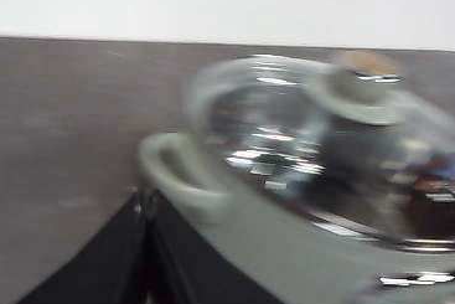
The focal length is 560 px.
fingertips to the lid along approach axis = 289mm.
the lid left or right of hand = Right.
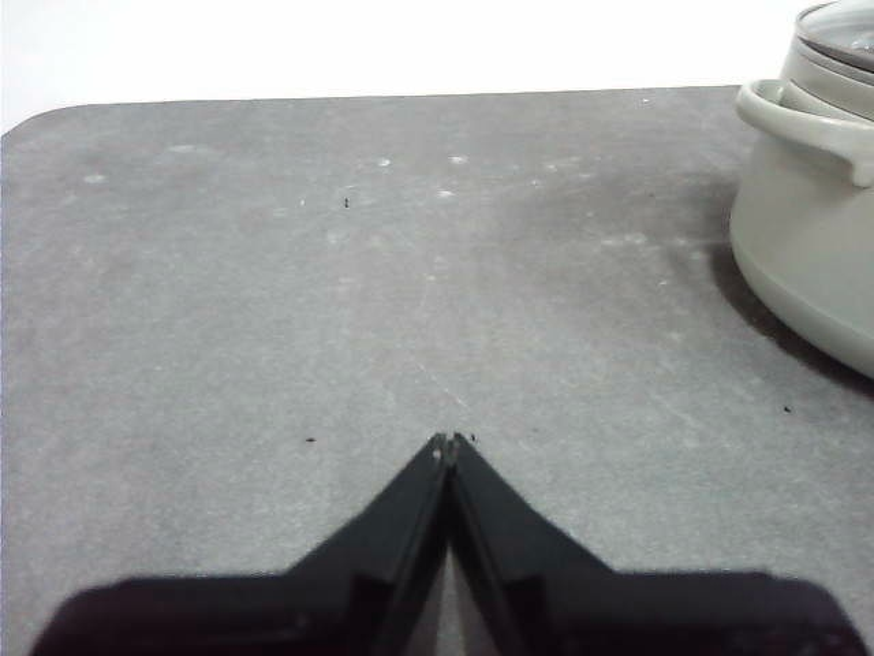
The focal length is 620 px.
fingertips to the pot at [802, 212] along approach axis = 181mm.
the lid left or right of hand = Right.
